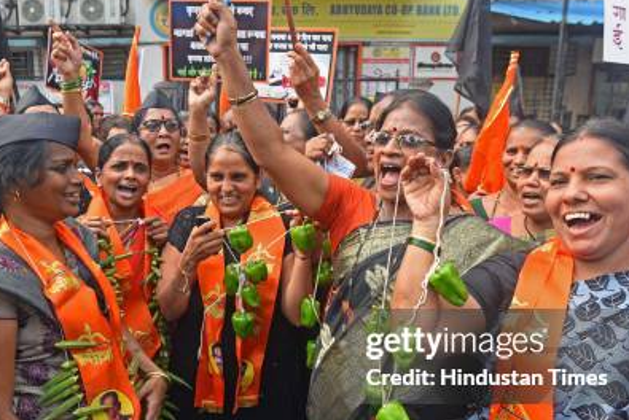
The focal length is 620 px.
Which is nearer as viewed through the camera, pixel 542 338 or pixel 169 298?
pixel 542 338

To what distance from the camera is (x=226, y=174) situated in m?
2.67

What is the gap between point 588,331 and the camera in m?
1.53

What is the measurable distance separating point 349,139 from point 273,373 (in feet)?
3.92

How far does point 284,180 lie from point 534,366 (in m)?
0.91

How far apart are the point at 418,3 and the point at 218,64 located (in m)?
11.0

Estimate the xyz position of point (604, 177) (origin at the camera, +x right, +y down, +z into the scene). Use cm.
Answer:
(71, -8, 160)

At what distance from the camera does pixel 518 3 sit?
475 inches

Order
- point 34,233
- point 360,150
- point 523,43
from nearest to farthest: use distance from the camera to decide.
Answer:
point 34,233 → point 360,150 → point 523,43

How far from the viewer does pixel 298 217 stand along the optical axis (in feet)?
8.68

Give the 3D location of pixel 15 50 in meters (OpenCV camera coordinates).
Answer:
(-6.46, -3.45, 13.08)

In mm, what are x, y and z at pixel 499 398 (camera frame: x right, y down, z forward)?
(485, 499, 1656)

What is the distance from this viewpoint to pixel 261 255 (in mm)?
2659

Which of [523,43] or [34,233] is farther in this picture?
[523,43]

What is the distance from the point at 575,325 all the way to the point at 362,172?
88.6 inches

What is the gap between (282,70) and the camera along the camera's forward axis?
19.0 ft

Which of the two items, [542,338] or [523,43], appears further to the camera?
[523,43]

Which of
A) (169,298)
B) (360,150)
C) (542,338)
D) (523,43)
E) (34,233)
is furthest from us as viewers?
(523,43)

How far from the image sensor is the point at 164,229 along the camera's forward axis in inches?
115

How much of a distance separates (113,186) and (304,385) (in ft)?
4.27

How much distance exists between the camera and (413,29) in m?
12.1

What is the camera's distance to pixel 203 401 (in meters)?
2.57

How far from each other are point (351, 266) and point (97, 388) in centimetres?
88
